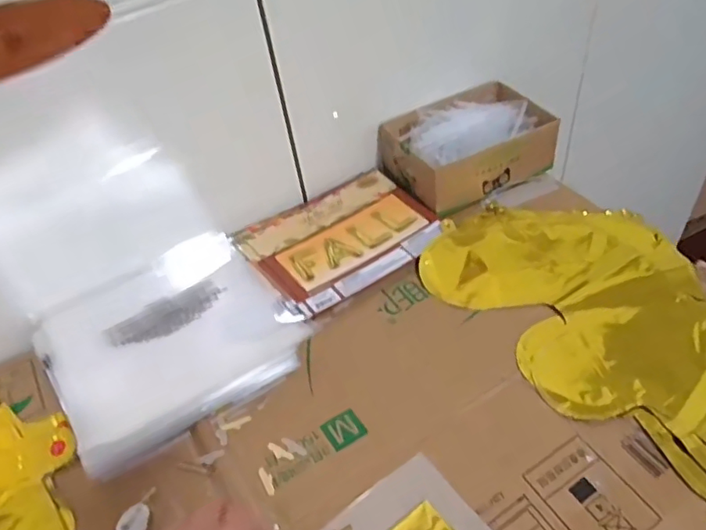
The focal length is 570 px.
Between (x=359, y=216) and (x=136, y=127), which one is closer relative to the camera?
(x=136, y=127)

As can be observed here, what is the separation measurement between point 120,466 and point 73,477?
1.56 inches

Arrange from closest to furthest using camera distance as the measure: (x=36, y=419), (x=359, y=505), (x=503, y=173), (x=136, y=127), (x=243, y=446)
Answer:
(x=359, y=505) < (x=243, y=446) < (x=36, y=419) < (x=136, y=127) < (x=503, y=173)

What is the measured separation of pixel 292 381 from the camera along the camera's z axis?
55.5 cm

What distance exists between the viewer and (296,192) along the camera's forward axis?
72.8cm

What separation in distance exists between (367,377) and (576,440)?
19.7 cm

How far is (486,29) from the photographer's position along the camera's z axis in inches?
33.03

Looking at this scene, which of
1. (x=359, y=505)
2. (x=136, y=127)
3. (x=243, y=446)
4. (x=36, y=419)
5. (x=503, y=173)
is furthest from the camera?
(x=503, y=173)

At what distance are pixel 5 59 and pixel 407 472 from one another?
46.7cm

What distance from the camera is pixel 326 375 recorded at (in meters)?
0.55

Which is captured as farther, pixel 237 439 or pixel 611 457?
pixel 237 439

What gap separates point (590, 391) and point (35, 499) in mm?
493

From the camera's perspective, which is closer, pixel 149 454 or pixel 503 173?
pixel 149 454

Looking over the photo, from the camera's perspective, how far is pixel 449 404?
0.51 m

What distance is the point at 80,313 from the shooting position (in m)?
0.64

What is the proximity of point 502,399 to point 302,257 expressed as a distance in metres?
0.28

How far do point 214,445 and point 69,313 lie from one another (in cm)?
24.1

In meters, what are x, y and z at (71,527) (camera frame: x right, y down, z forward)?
(-0.231, 0.217, 0.473)

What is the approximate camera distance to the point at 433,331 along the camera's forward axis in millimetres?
567

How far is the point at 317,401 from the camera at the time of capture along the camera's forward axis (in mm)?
534

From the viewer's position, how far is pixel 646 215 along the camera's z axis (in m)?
1.43

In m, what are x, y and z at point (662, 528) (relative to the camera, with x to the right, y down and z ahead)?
(0.243, 0.206, 0.416)

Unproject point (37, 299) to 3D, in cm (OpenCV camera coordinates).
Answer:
(-32.6, 3.8, 62.0)
